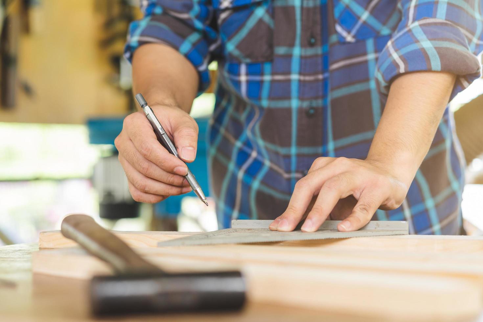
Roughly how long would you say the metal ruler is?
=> 250 mm
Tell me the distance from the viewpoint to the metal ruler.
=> 673 mm
